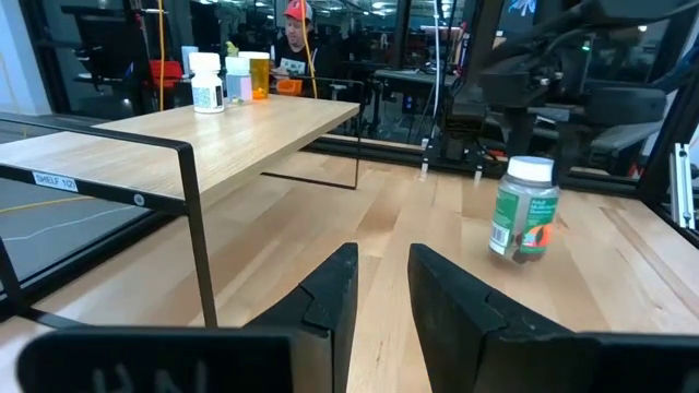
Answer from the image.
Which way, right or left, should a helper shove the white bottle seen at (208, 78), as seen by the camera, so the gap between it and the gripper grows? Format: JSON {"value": "left"}
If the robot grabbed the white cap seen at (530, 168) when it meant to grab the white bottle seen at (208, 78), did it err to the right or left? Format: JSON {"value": "right"}
